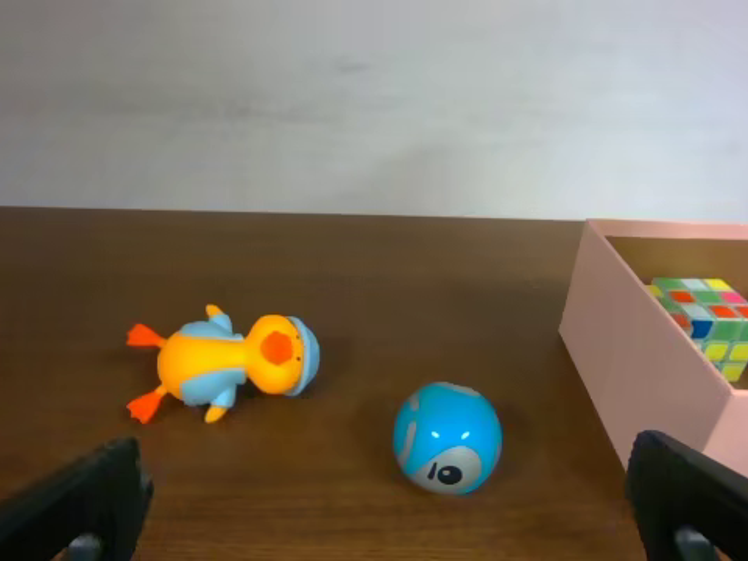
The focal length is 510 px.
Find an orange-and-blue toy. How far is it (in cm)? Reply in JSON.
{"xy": [209, 357], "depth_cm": 31.2}
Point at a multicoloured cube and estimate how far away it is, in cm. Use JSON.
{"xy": [708, 309], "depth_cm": 35.0}
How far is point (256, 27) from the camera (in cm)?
52.0
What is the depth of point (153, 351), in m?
0.386
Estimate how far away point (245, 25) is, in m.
0.519
